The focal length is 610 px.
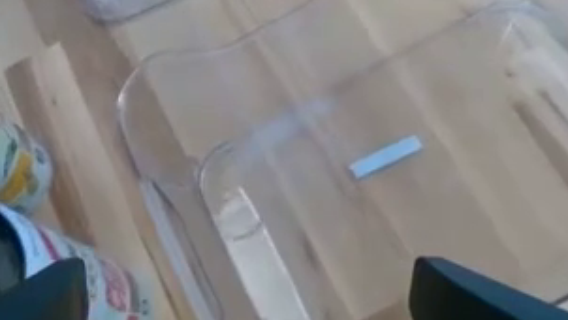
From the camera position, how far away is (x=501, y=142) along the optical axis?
14.08 inches

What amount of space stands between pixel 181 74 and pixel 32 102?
10.2 centimetres

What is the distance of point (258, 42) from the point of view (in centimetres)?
38.9

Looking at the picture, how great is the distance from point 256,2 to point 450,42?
12.1cm

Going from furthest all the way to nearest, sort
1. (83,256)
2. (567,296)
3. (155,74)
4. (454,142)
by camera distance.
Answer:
(155,74), (454,142), (567,296), (83,256)

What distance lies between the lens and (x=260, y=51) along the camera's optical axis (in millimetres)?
387

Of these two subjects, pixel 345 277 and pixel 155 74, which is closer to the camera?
pixel 345 277

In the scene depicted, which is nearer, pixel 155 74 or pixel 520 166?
pixel 520 166

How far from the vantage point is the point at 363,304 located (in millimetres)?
335

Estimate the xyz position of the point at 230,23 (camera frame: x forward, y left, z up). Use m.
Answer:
(0.395, 0.036, 0.088)

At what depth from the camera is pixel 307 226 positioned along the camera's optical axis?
35.0cm

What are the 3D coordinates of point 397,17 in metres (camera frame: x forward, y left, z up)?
(0.387, -0.067, 0.086)

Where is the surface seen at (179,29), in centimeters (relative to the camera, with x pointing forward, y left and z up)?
(39.6, 6.9, 8.6)

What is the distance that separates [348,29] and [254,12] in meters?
0.061

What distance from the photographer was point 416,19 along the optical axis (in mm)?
386

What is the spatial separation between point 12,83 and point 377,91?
23.9 centimetres

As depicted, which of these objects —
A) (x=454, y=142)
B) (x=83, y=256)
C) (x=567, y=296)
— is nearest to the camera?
(x=83, y=256)

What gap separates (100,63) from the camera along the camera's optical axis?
0.394 m

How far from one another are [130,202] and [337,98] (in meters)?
0.139

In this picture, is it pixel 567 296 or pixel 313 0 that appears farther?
pixel 313 0

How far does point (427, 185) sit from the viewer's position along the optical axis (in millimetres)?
353

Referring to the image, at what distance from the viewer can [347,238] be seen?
0.347 meters

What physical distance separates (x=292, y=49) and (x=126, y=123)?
11.3 centimetres
